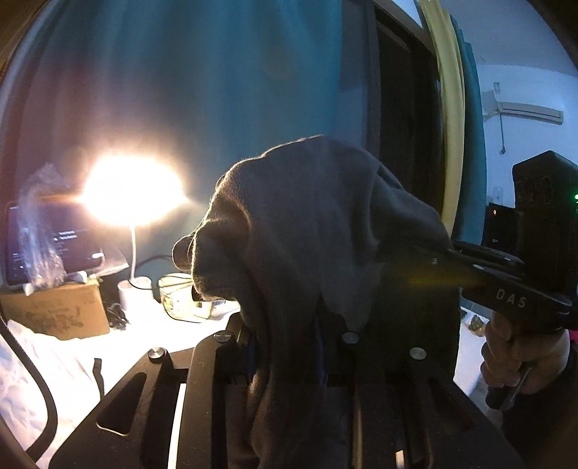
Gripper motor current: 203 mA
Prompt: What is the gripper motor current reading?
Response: The gripper motor current is 203 mA.

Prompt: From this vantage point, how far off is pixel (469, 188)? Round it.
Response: Roughly 77 cm.

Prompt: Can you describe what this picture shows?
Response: A dark grey cloth is held up in front of the camera between black gripper parts, with a white surface, a lamp and curtains behind it, and a hand holding a black device on the right.

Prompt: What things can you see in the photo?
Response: There is a dark grey cloth, a lamp, a cardboard box, clear plastic wrapping, curtains, a white-covered surface, black gripper parts and a person's hand.

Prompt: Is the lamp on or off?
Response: It is on.

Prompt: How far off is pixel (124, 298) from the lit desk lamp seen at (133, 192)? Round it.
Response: Roughly 25 cm.

